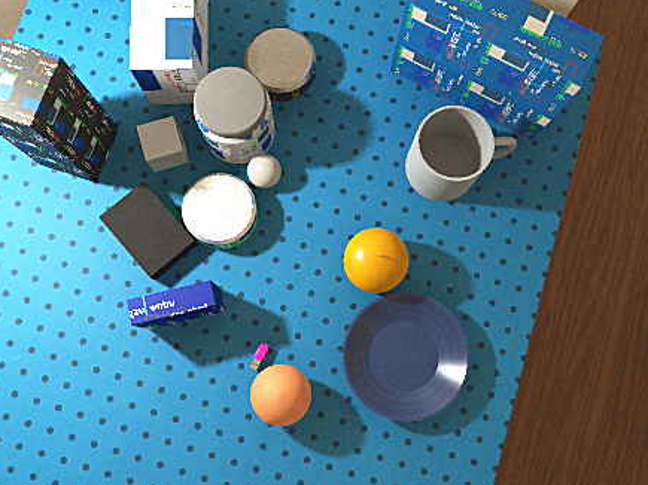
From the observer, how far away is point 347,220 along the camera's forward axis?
81.1cm

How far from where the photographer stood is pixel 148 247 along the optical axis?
77.6cm

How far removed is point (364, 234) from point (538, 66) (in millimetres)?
251

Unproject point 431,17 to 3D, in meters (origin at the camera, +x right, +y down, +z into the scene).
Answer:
(0.110, -0.231, 0.694)

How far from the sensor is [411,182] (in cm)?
81.2

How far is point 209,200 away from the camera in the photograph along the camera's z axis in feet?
2.553

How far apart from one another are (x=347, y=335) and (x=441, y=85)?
32.1 centimetres

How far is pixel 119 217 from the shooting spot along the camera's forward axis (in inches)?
30.79

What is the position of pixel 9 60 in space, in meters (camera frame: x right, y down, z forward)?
(-0.294, -0.170, 0.642)

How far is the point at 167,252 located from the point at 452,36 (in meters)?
0.392

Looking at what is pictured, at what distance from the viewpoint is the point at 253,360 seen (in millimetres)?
770

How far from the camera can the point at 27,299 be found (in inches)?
31.08

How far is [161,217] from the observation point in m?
0.783

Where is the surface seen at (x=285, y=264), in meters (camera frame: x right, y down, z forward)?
(-0.046, 0.026, 0.800)

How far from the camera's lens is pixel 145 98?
0.838m

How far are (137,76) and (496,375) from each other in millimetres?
531
